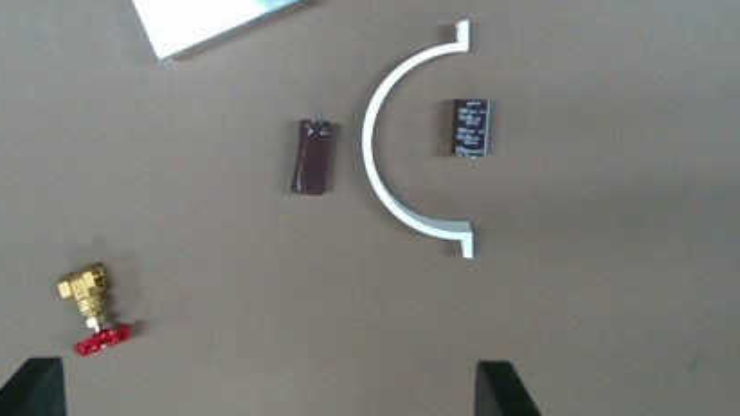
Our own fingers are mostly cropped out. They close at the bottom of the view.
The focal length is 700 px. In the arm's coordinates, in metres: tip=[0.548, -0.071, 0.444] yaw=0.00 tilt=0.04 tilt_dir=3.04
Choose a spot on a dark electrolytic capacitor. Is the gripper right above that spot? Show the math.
Dark electrolytic capacitor: at (310, 177)
Where the gripper would land: (325, 166)
Error right in the picture: about -0.012 m
Error up in the picture: about -0.009 m
Picture right, in the arm's axes = (cos(yaw), sin(yaw)) = (cos(0.00), sin(0.00)) = (1.000, 0.000)
Picture up, in the arm's axes = (-sin(yaw), cos(yaw)) = (0.000, 1.000)
Move = error right * picture right + error up * picture up = -0.012 * (1.000, 0.000) + (-0.009) * (0.000, 1.000) = (-0.012, -0.009) m
Target = tip + move = (0.548, -0.071) + (-0.012, -0.009) = (0.536, -0.080) m
Distance to move = sqrt((-0.012)^2 + (-0.009)^2) = 0.015 m
Lined up (within 0.02 m)? 0.015 < 0.02, so yes
